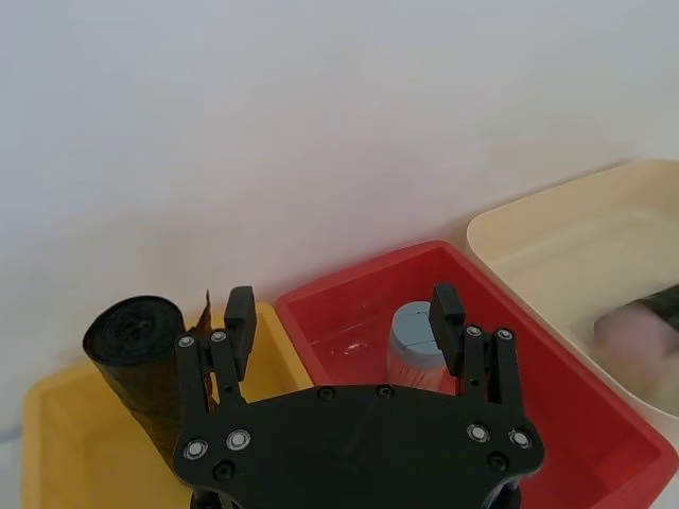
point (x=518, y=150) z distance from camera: 43.4 centimetres
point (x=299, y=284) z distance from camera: 39.5 centimetres
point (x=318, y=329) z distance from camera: 39.6 centimetres
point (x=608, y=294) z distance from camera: 47.6 centimetres
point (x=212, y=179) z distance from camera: 29.1 centimetres
